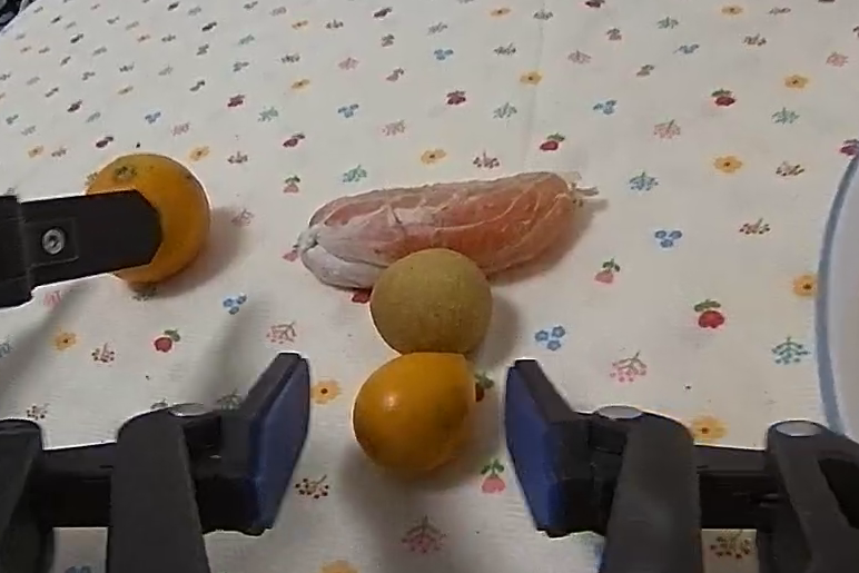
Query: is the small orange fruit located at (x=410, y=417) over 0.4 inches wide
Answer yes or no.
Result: yes
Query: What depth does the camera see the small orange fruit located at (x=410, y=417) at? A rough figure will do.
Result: roughly 0.16 meters
